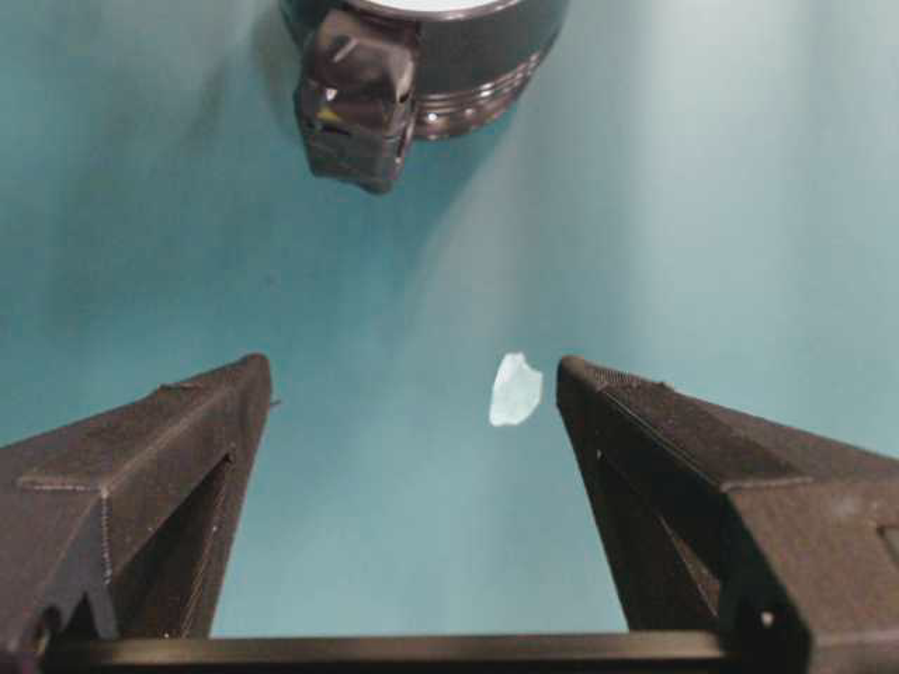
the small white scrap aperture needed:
1.2 centimeters.
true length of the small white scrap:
1.8 centimeters.
